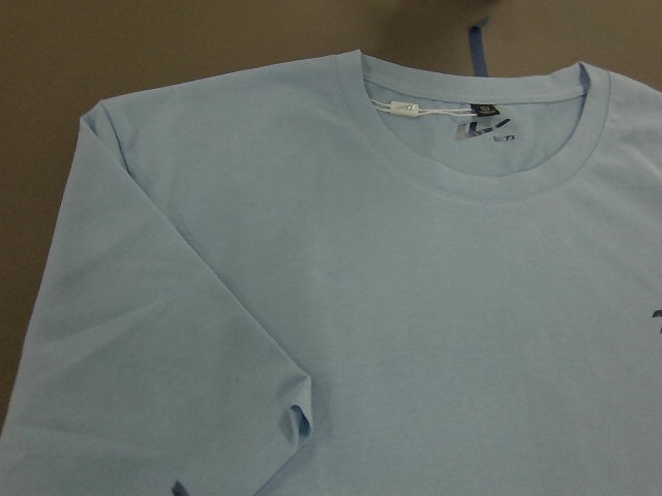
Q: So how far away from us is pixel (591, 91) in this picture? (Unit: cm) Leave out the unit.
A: 34
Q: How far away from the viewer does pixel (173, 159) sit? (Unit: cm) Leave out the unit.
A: 28
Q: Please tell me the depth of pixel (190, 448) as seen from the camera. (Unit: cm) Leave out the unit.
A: 22
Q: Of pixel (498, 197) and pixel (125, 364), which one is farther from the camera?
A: pixel (498, 197)
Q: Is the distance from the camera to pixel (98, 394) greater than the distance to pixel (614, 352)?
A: No.
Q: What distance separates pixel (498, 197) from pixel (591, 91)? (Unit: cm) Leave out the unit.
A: 12
